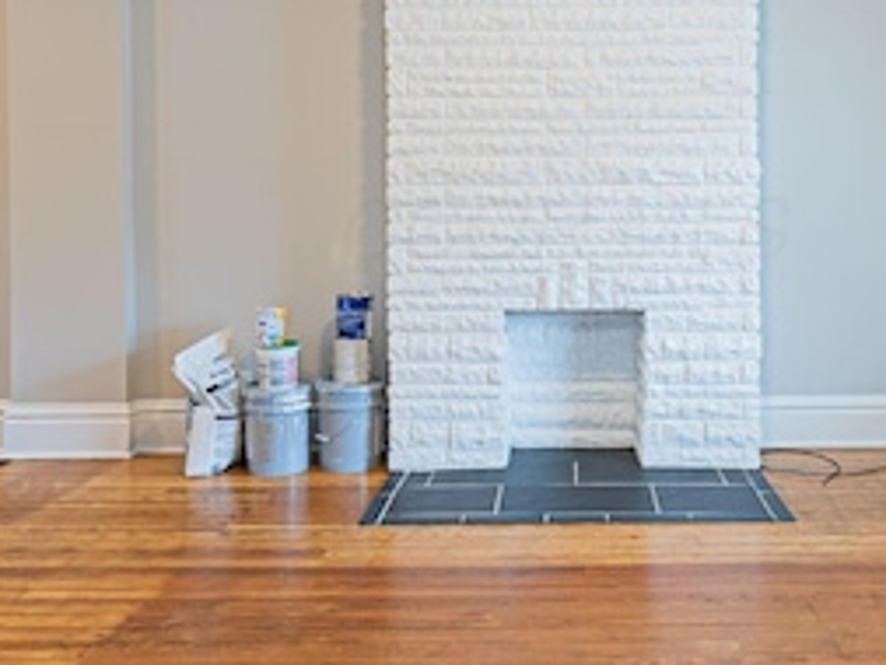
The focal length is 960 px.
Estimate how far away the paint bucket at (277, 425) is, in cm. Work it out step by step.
Edges: (277, 388), (277, 477)
Physical size: about 37.3 cm
Size in pixels = 477 - 388 = 89 px
Distance = focal length * physical size / size in pixels = 960 * 37.3 / 89 = 402.3 cm
